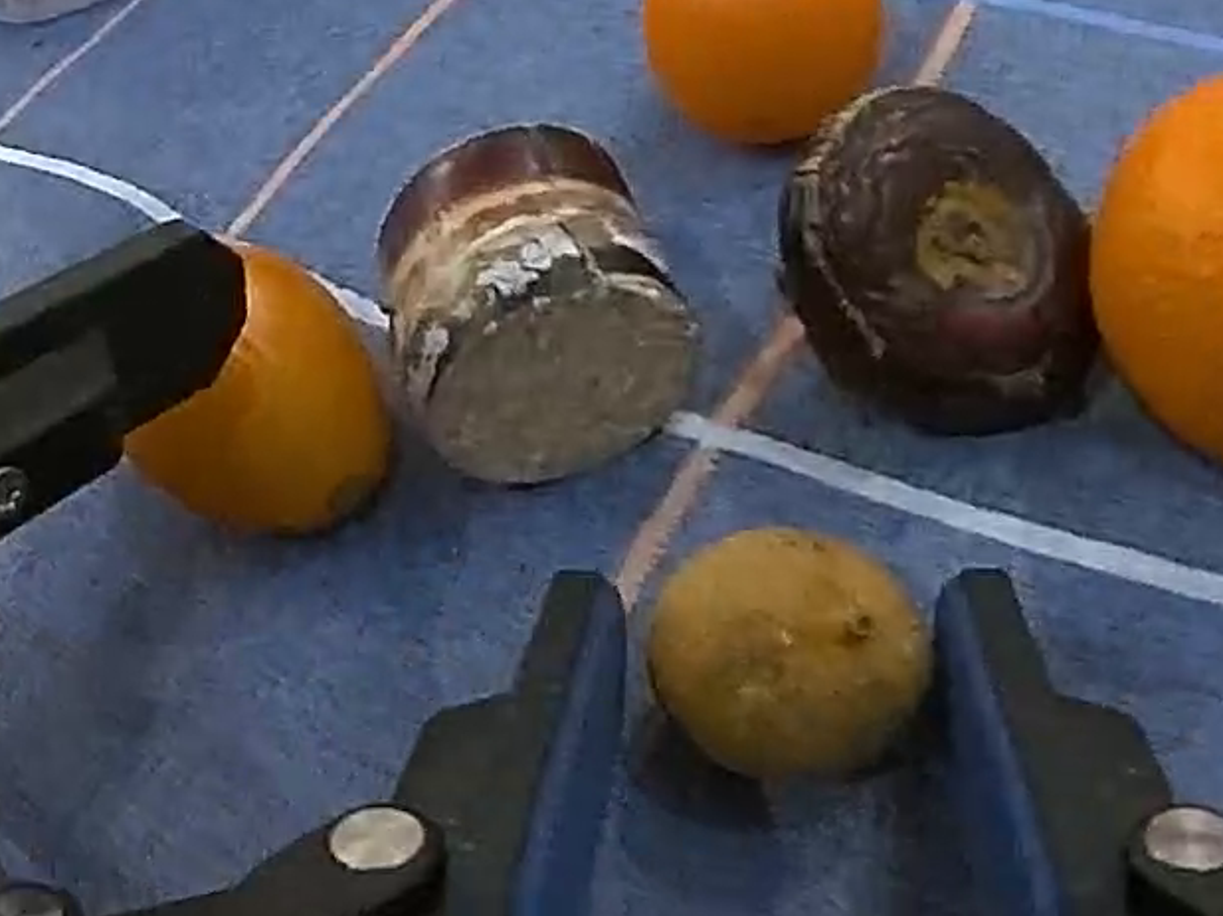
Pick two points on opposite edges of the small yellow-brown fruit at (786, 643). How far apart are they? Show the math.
True size ≈ 2.5 cm
Opposite edges: (786, 529), (786, 782)
Apparent size = 782 − 529 = 253 px
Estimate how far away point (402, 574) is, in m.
0.14
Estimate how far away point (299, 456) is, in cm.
13.7
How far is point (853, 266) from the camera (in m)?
0.13
